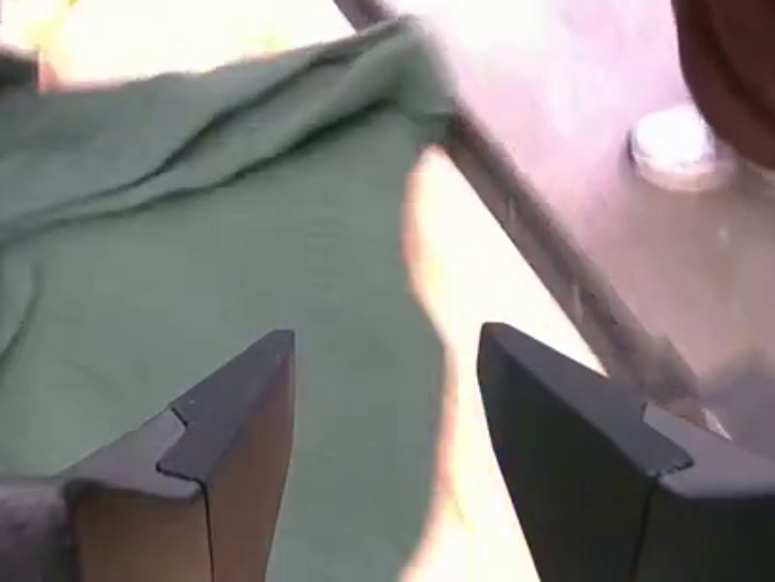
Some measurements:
- How far away along the pointing direction is the green cloth at pixel (167,224) from the gripper fingertips?
- Approx. 16 centimetres.
